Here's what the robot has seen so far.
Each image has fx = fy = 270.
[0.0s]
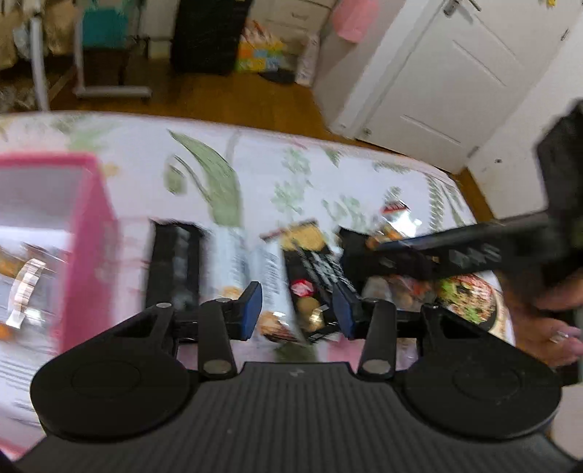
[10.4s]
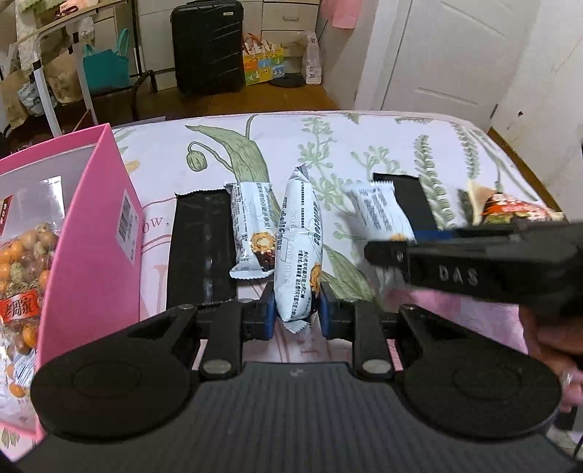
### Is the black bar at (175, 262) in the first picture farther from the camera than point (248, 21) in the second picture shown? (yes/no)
No

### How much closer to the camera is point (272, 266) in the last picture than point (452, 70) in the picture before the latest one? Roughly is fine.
78 cm

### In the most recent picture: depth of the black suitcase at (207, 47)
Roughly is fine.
~109 cm

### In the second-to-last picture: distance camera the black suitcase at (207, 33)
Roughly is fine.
~103 cm

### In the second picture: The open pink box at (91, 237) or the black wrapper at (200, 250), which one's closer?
The open pink box

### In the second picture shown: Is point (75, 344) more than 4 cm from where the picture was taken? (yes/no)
Yes

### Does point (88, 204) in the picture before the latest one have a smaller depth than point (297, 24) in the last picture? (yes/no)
Yes

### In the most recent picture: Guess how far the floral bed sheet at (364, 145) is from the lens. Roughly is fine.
~33 cm

